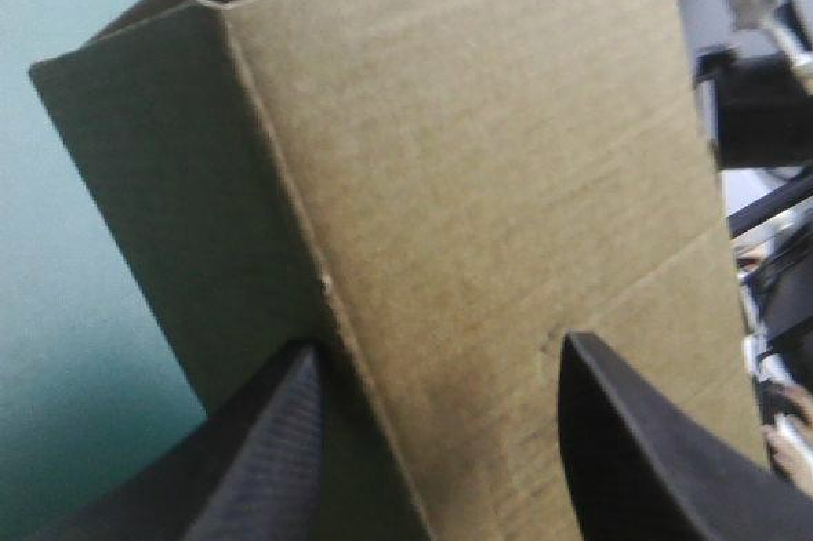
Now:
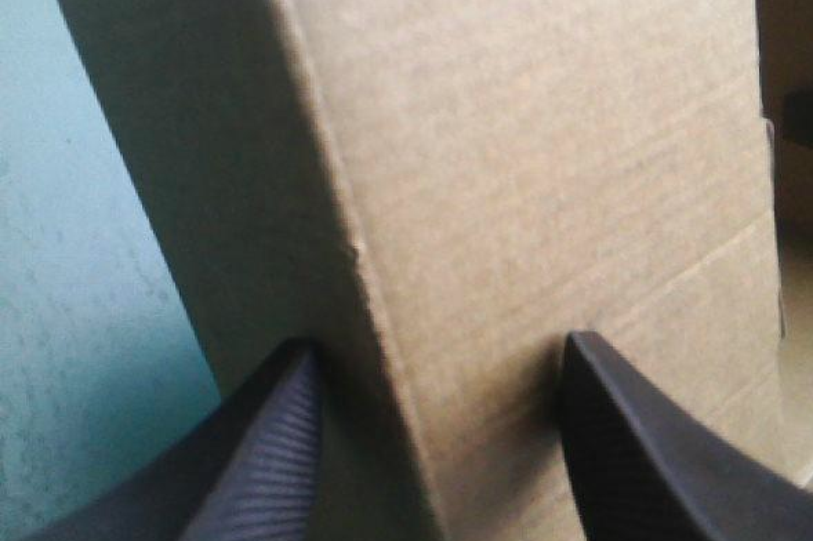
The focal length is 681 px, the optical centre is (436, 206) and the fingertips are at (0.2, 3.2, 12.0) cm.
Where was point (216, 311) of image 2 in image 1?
[200, 346]
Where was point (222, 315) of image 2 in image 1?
[207, 349]
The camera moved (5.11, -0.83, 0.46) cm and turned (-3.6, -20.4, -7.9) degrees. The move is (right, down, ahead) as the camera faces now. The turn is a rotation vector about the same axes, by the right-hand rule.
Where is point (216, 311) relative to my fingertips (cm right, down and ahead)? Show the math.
Same point in image 1: (200, 346)
Lens distortion: small
With the camera's turn undone = (200, 346) rotated by (3.6, 20.4, 7.9) degrees = (439, 280)
Disparity in x = 439 - 216 = 223 px
Pixels from centre = 439 - 436 = 3 px
Depth = (focal length * move right - pixels from centre * move ahead) / disparity = (681 * 5.11 - 3 * 0.46) / 223 = (3479.91 - 1.38) / 223 = 3478.53 / 223 = 15.6 cm
Right of the camera = (x - centre x) * depth / focal length = (216 - 436) * 15.6 / 681 = -5.0 cm
Down from the camera = (y - centre y) * depth / focal length = (311 - 206) * 15.6 / 681 = 2.4 cm
Offset = (right, down, depth) - fingertips = (-5.0, 2.4, 15.6) - (0.2, 3.2, 12.0) = (-5.2, -0.8, 3.6) cm
Between the fingers? no
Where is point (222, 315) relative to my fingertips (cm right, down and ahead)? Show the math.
Same point in image 1: (207, 349)
Lens distortion: small
With the camera's turn undone = (207, 349) rotated by (3.6, 20.4, 7.9) degrees = (445, 284)
Disparity in x = 445 - 222 = 223 px
Pixels from centre = 445 - 436 = 9 px
Depth = (focal length * move right - pixels from centre * move ahead) / disparity = (681 * 5.11 - 9 * 0.46) / 223 = (3479.91 - 4.14) / 223 = 3475.77 / 223 = 15.6 cm
Right of the camera = (x - centre x) * depth / focal length = (222 - 436) * 15.6 / 681 = -4.9 cm
Down from the camera = (y - centre y) * depth / focal length = (315 - 206) * 15.6 / 681 = 2.5 cm
Offset = (right, down, depth) - fingertips = (-4.9, 2.5, 15.6) - (0.2, 3.2, 12.0) = (-5.1, -0.7, 3.6) cm
Between the fingers? no
